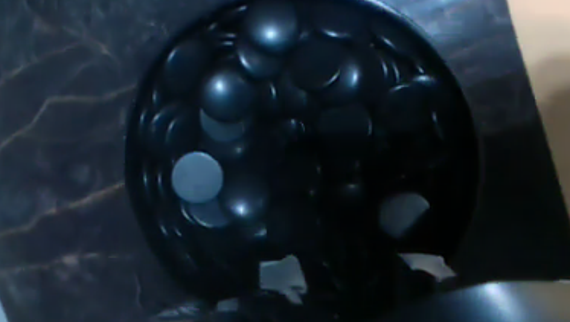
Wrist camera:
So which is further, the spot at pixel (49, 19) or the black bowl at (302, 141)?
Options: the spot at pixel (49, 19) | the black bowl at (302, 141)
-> the spot at pixel (49, 19)
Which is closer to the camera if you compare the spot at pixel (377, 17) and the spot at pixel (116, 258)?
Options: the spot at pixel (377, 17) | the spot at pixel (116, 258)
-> the spot at pixel (377, 17)
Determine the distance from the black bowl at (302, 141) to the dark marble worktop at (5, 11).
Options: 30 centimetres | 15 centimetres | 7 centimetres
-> 15 centimetres
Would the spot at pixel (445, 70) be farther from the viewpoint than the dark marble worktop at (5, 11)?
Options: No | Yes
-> No
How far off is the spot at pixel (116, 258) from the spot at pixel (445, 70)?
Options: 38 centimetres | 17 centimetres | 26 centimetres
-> 17 centimetres
